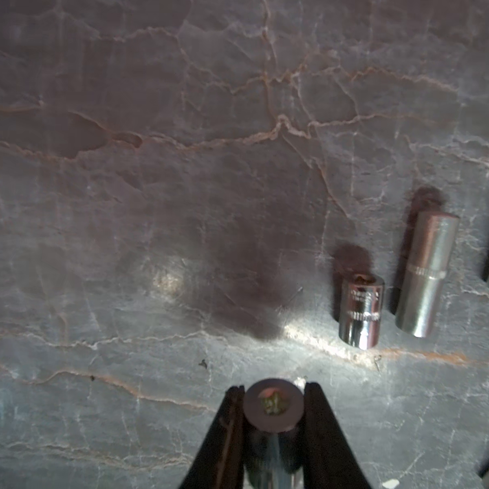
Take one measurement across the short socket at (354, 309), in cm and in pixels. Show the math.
True size: about 1.6 cm
Edges: (340, 308), (380, 313)
Size in pixels = sqrt((380 - 340)^2 + (313 - 308)^2) = 40 px
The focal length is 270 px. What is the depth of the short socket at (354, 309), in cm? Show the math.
Distance = focal length * true size / size in pixels = 270 * 1.6 / 40 = 10.8 cm
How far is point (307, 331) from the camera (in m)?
0.126
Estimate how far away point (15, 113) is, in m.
0.102
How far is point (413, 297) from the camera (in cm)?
11.1
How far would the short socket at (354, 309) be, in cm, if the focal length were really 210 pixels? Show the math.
Distance = focal length * true size / size in pixels = 210 * 1.6 / 40 = 8.4 cm
